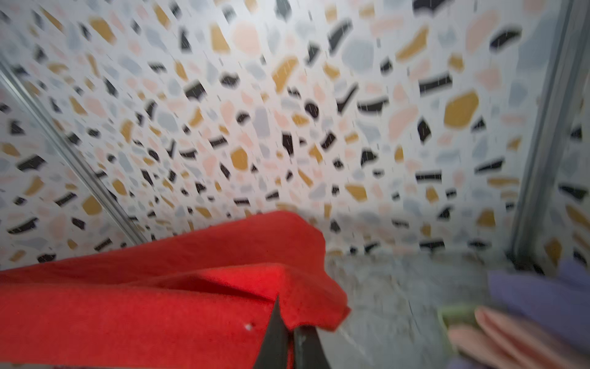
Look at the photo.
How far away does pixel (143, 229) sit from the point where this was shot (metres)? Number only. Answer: 0.819
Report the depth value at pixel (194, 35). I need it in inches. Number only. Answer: 17.5
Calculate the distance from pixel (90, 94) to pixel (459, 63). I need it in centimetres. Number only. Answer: 87.2
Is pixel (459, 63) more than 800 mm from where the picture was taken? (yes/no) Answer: No.
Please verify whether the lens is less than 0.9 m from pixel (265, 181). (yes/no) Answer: Yes.
